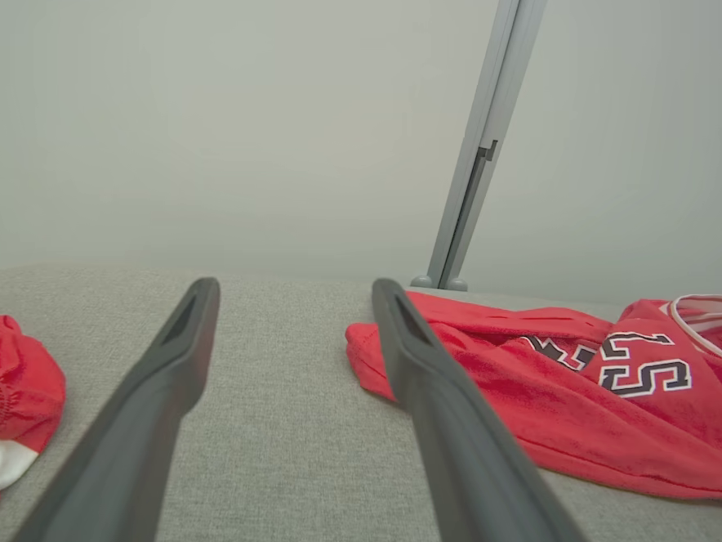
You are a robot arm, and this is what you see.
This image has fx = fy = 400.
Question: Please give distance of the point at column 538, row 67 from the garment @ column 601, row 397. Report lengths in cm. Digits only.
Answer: 55.1

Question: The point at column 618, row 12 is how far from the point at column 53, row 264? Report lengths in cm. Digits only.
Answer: 85.6

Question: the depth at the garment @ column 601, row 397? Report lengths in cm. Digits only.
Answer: 29.3

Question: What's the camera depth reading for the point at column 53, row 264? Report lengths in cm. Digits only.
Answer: 42.1

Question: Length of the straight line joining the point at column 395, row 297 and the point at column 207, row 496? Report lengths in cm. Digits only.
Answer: 18.2

